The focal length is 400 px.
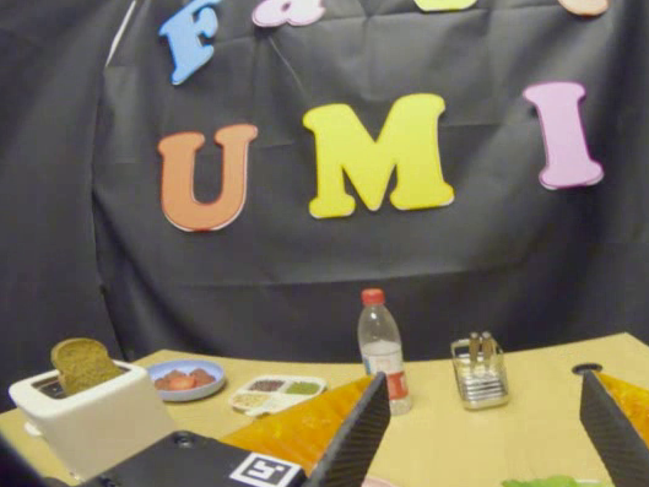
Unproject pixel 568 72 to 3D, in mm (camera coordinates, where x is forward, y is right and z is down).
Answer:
(779, 590, -510)

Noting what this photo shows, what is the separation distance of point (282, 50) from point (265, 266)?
66.7 cm

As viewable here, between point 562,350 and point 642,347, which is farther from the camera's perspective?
point 562,350

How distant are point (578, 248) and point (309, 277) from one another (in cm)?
67.6

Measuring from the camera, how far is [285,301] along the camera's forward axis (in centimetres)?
101.3

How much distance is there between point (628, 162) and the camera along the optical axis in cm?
73.9

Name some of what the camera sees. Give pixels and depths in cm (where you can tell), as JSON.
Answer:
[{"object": "worktop", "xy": [490, 452], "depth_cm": 40.8}, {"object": "brown slice", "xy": [86, 362]}, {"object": "white toaster", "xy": [95, 422]}]

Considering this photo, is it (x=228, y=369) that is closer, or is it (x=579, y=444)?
(x=579, y=444)

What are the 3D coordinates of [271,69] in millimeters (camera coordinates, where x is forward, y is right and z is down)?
(1016, -193, -532)

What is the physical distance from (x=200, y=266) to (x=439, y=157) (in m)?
0.725

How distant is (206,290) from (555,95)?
109.8cm

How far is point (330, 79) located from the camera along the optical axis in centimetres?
97.4

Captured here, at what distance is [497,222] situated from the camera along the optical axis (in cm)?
86.8

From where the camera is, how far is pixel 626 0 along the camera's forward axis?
66.7cm

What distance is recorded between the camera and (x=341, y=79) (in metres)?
0.966

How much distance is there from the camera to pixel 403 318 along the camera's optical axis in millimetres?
940

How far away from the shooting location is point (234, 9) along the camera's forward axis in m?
1.049
